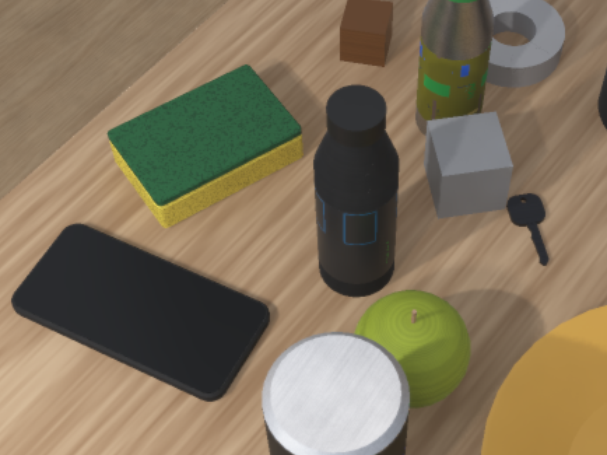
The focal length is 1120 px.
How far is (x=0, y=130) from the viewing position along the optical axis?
5.640 ft

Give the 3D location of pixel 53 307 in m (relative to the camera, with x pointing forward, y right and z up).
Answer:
(0.660, -0.144, -0.046)

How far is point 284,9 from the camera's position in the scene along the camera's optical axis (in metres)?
0.803

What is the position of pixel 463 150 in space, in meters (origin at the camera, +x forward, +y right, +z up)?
(0.670, 0.096, 0.046)

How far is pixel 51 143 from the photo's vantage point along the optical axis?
170.2 cm

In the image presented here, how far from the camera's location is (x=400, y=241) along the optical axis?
27.03 inches

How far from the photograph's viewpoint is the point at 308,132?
2.423ft

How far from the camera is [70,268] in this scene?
67.5cm

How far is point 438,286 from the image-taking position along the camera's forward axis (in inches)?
26.26

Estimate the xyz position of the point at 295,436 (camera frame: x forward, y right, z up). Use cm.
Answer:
(48.3, -0.3, -9.0)

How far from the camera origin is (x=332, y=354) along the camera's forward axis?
50.5 centimetres

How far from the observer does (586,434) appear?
0.603 metres

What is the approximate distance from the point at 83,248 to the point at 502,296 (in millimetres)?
252
